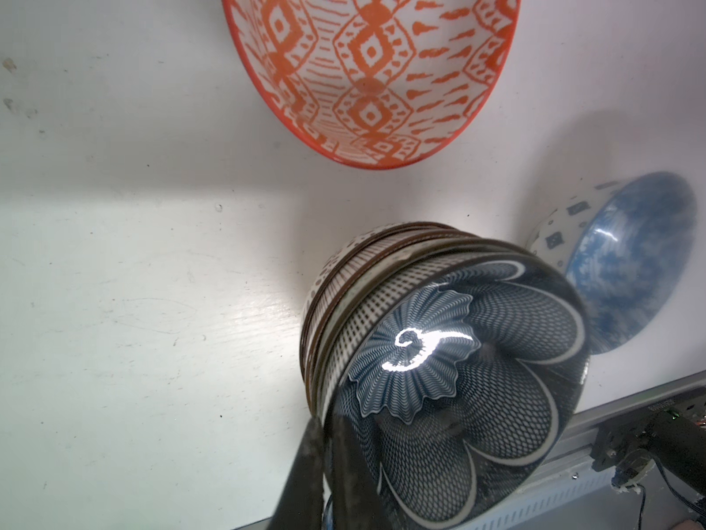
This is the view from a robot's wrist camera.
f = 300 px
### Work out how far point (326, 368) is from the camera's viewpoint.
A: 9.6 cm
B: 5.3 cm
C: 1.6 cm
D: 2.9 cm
A

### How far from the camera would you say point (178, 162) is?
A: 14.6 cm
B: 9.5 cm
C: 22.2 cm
A

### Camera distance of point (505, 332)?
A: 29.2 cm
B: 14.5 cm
B

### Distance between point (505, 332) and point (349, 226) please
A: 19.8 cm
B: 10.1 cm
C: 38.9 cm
B

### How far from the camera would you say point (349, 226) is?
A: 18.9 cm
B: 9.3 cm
A

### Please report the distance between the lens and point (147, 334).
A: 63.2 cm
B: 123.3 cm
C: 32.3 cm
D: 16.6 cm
D

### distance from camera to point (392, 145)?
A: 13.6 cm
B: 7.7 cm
A

